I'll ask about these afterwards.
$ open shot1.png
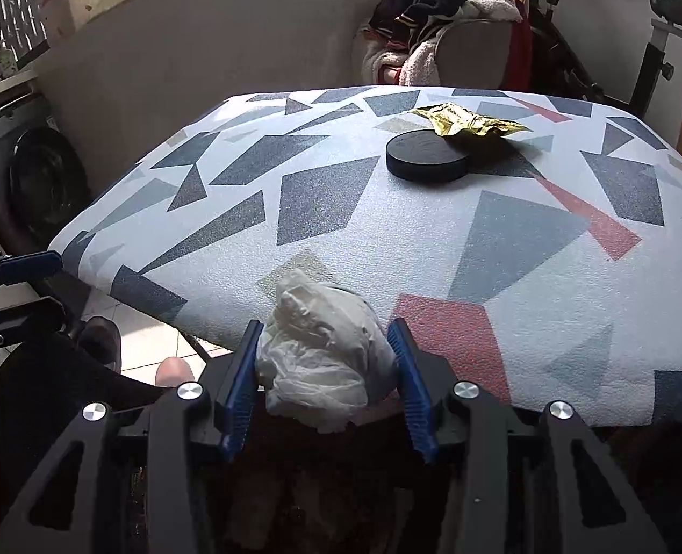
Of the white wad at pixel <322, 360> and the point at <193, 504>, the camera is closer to the point at <193, 504>.
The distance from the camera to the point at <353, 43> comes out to 107.9 cm.
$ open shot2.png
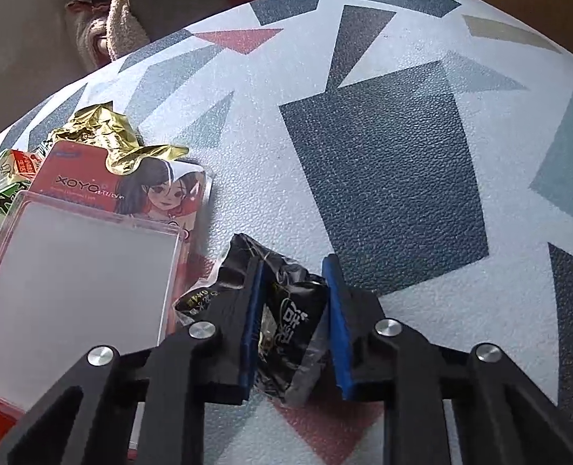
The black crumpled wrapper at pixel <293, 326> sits 10.5 cm from the camera.
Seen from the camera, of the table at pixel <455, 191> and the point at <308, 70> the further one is the point at <308, 70>.
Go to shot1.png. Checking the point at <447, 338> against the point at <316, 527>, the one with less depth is the point at <447, 338>.
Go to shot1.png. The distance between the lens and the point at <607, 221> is 21.9 cm.
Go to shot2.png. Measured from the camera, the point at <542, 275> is 10.7 cm away.
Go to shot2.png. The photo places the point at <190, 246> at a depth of 16.6 cm.
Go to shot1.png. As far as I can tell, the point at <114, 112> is 102.4 cm from the camera.
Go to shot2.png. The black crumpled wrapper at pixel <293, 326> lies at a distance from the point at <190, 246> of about 8.3 cm.
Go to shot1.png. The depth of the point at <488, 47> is 73.5 cm.
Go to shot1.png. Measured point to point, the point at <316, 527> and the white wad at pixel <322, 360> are 42.1 cm apart.
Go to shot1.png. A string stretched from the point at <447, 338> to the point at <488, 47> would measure 97.4 cm.
